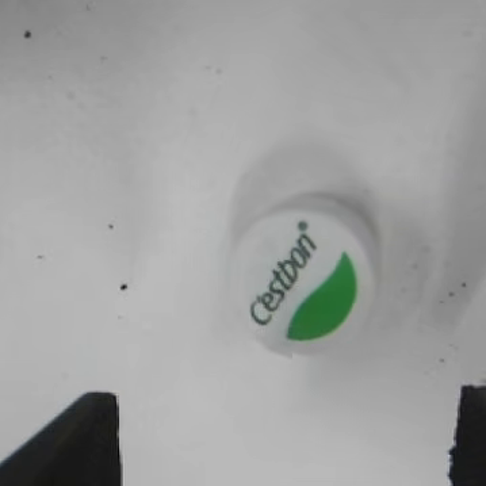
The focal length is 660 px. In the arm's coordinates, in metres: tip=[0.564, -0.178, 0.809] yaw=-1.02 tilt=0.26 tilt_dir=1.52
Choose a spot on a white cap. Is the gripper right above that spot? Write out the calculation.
White cap: pixel (305, 278)
Spot straight below the gripper: (314, 379)
Gap right in the image ≈ 0.000 m
Gap up in the image ≈ 0.026 m
Image right, in the arm's axes = (cos(yaw), sin(yaw)) = (cos(-1.02), sin(-1.02)) = (0.523, -0.852)
Image up, in the arm's axes = (-sin(yaw), cos(yaw)) = (0.852, 0.523)
Move = gap right · image right + gap up · image up = 0.000 · (0.523, -0.852) + 0.026 · (0.852, 0.523) = (0.022, 0.014) m
Target = tip + move = (0.564, -0.178) + (0.022, 0.014) = (0.586, -0.164) m
Distance to move = √(0.022² + 0.014²) = 0.026 m
Lined up (within 0.02 m)? 0.026 ≥ 0.02, so no
